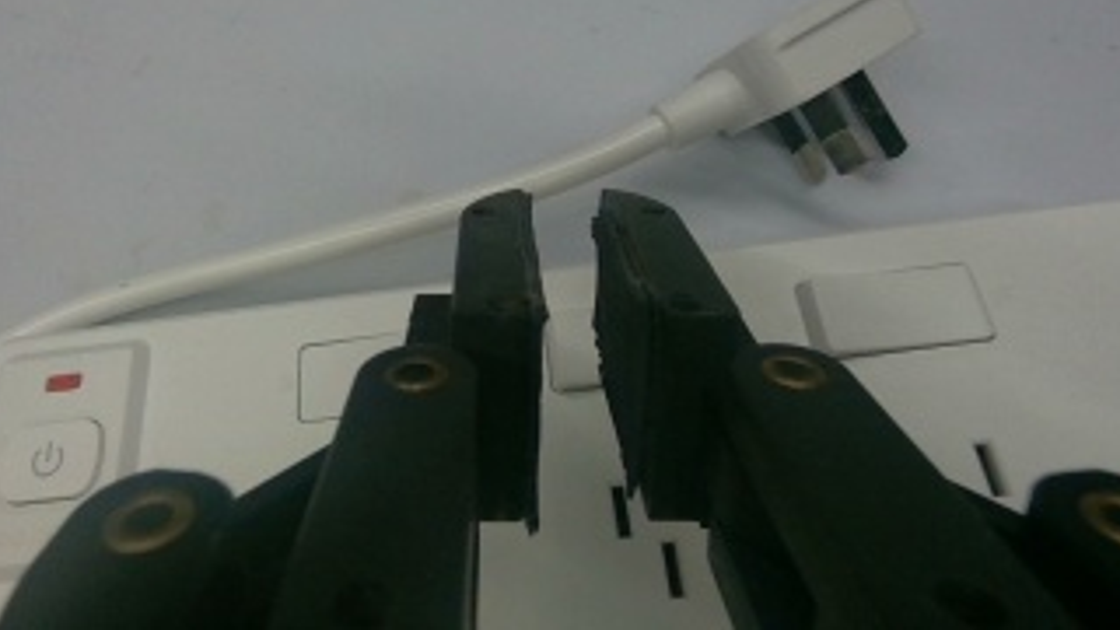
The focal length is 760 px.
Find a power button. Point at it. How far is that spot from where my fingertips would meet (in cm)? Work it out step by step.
Where the fingertips would meet: at (555, 253), depth ≈ 11.2 cm
Power button: at (50, 460), depth ≈ 13.0 cm
Forward = object depth - fingertip depth = 13.0 - 11.2 = 1.8 cm
Right of the fingertips ≈ -8.6 cm
Down from the fingertips ≈ 3.7 cm
Distance = √(forward² + right² + down²) = √(1.8² + (-8.6)² + 3.7²) = 9.5 cm
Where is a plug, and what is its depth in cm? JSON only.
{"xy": [789, 78], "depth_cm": 14.3}
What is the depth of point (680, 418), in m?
0.076
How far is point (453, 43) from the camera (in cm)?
19.7
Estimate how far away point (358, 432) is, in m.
0.063
